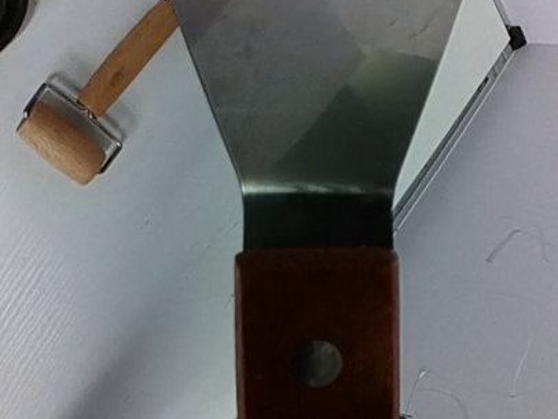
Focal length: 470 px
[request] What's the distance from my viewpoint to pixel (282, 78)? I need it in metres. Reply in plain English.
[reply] Pixel (282, 78) lies at roughly 0.062 metres from the camera.
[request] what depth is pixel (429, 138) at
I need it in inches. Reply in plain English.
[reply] From the lens, pixel (429, 138) is about 19.1 inches away.
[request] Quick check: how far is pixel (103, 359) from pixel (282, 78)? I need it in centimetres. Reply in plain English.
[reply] The distance of pixel (103, 359) from pixel (282, 78) is about 34.9 centimetres.
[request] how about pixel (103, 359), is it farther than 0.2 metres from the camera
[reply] Yes
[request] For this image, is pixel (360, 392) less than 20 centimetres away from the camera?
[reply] Yes
